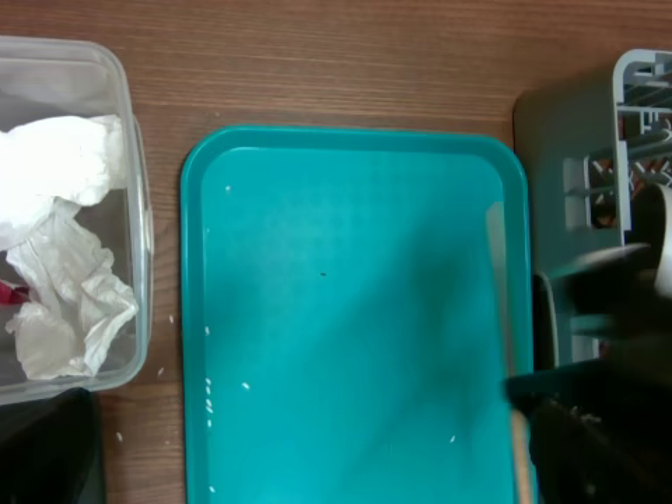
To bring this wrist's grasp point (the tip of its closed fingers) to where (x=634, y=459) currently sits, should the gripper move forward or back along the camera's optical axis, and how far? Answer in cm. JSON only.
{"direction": "back", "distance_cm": 2.6}

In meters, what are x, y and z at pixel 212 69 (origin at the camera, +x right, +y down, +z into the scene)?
(-0.100, -0.146, 0.360)

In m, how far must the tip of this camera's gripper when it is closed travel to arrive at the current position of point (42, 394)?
0.203

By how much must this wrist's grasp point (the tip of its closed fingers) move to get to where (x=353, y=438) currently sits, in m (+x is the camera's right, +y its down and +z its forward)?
(0.019, 0.123, 0.286)

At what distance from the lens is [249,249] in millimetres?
362

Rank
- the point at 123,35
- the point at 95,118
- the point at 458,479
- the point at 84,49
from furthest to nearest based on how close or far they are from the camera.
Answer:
the point at 458,479 → the point at 123,35 → the point at 95,118 → the point at 84,49

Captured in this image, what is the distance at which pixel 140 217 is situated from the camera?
24.3cm

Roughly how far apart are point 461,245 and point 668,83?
0.739 ft

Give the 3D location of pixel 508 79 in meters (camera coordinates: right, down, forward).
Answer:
(0.166, -0.166, 0.444)

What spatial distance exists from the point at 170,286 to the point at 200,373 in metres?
0.071

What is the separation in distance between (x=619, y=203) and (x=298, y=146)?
0.248m

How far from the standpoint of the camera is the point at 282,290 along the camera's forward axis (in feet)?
1.206

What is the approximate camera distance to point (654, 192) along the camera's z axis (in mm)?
350

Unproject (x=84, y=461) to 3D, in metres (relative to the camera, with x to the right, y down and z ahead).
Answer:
(-0.051, 0.042, 0.089)

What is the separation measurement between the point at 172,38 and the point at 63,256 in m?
0.192

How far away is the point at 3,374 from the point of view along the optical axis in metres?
0.306

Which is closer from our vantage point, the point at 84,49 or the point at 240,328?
the point at 84,49

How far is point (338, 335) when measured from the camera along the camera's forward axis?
38.0 cm

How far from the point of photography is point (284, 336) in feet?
1.204

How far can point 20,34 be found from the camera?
0.318m

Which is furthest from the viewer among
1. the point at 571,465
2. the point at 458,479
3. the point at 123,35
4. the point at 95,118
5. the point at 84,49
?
the point at 458,479

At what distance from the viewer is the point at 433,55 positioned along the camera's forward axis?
420mm

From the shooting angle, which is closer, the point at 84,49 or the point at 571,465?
the point at 571,465

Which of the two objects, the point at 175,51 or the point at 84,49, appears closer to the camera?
the point at 84,49

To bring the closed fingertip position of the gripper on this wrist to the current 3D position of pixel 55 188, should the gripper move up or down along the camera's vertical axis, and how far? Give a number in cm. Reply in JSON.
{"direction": "up", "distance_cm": 7.6}

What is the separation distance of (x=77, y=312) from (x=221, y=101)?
19.9 centimetres

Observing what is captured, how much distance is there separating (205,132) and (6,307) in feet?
0.627
